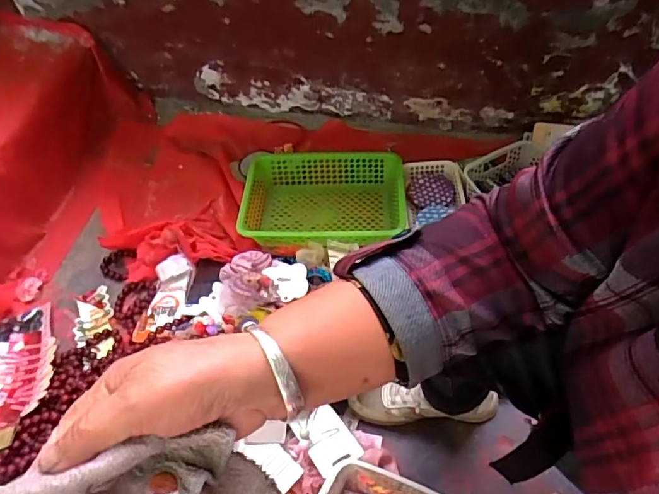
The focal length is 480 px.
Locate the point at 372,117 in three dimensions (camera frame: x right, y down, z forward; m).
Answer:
(0.110, -0.327, 1.207)

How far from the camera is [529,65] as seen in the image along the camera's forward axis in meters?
0.97

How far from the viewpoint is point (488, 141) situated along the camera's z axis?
116.5 centimetres

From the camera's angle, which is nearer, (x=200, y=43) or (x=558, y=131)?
(x=558, y=131)

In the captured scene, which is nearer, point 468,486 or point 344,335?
point 344,335

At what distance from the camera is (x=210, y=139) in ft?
4.03

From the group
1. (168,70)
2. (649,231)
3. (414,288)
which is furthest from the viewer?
(168,70)

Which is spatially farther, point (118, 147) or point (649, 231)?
point (118, 147)

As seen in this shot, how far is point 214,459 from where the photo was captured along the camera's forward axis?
28.8 centimetres

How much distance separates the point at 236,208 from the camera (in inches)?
43.06

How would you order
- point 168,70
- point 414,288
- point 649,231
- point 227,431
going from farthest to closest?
1. point 168,70
2. point 414,288
3. point 227,431
4. point 649,231

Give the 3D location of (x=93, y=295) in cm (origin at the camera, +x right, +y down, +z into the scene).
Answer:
(-46.6, 9.7, 100.3)

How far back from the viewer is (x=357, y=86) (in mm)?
1139

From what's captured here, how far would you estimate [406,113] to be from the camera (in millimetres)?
1173

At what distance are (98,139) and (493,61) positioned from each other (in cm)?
94.7

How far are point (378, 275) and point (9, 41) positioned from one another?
4.480 ft

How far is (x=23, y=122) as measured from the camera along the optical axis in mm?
1103

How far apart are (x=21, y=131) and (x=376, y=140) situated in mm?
783

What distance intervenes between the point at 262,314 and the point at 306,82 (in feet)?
2.07

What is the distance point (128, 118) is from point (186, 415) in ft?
3.86

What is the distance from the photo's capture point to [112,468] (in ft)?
0.82

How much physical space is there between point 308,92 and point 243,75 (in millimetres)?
169

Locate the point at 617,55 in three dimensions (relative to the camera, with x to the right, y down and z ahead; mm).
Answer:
(568, -378, 899)
